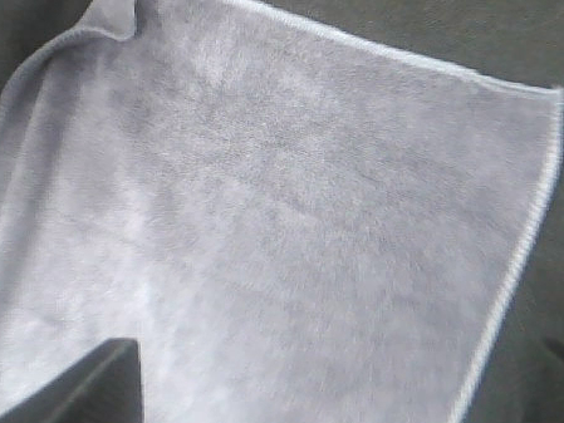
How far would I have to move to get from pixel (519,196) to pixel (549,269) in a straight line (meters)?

approximately 0.036 m

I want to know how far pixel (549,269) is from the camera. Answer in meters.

approximately 0.274 m

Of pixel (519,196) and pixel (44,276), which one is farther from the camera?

pixel (44,276)

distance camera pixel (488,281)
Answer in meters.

approximately 0.281 m

